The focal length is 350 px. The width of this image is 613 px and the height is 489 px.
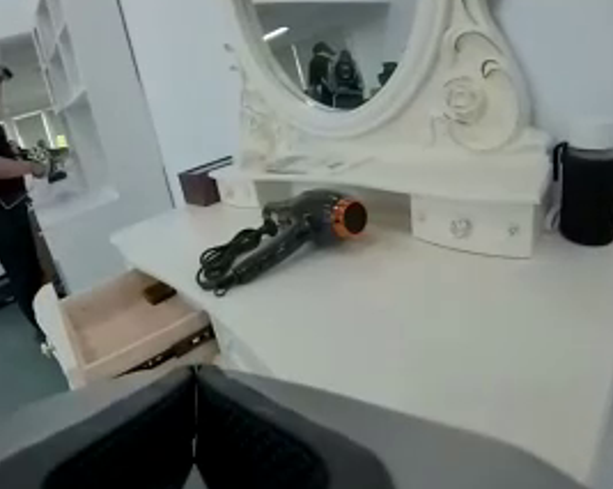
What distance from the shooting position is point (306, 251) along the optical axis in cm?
56.7

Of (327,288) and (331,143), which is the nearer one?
(327,288)

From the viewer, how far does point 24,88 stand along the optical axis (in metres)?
2.701

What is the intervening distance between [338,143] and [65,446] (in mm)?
696

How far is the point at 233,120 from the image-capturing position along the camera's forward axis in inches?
36.66

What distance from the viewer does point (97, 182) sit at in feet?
5.678

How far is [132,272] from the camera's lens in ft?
2.407

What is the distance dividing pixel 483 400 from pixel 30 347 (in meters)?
2.127

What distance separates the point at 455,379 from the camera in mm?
306

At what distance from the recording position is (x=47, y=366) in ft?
4.603

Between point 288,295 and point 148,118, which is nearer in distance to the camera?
point 288,295

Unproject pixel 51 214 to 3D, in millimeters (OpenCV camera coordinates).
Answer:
(-1112, -108, 1255)

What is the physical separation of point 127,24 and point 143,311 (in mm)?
1218

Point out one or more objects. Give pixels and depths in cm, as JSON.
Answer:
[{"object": "hair dryer", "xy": [306, 221], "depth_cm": 53.4}]

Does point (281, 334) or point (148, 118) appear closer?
point (281, 334)

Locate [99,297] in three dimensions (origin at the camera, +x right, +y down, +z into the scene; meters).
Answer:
(-0.450, 0.131, 0.682)

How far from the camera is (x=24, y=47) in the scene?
2.440 m

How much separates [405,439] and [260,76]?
79.9 cm
